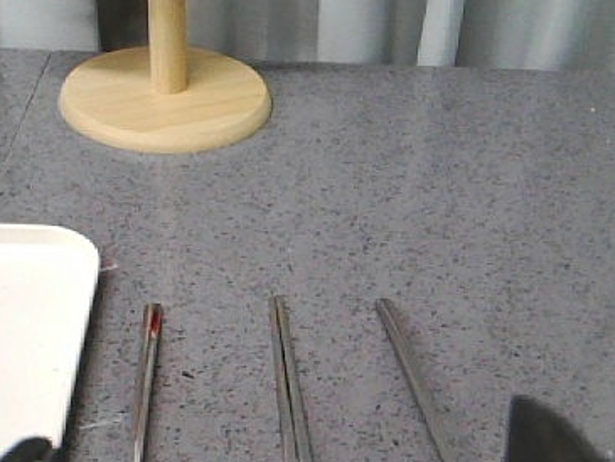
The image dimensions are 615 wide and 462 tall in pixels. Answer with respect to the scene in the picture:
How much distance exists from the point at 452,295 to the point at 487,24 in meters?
0.33

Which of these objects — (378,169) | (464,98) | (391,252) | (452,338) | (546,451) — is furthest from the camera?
(464,98)

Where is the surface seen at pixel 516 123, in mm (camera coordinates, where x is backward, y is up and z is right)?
(-616, 78, 152)

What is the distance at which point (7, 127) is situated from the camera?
553 millimetres

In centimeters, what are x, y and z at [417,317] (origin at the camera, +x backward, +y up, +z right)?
(-42.7, -4.5, 5.6)

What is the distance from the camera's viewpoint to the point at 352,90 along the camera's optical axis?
2.109 feet

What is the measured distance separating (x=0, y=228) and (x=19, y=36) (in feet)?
0.90

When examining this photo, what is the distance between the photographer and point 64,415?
340 millimetres

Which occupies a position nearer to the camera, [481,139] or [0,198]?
[0,198]

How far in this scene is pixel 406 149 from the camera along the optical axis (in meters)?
0.57

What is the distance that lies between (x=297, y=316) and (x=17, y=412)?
14.2 cm

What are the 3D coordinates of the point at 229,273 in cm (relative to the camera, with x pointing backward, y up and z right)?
(-44.4, -2.3, -4.2)

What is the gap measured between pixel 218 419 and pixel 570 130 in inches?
14.71

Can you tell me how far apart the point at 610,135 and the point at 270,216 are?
274 millimetres

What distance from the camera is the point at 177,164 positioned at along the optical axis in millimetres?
532

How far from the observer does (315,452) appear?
1.146 feet

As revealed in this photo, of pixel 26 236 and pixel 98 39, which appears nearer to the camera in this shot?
pixel 26 236

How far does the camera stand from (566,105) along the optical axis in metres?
0.65

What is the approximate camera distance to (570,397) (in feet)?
1.28

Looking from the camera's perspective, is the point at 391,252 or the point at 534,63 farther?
the point at 534,63

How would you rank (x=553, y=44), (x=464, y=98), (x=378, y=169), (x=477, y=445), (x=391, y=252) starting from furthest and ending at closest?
1. (x=553, y=44)
2. (x=464, y=98)
3. (x=378, y=169)
4. (x=391, y=252)
5. (x=477, y=445)

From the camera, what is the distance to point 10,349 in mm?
381

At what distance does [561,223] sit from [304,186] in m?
0.16
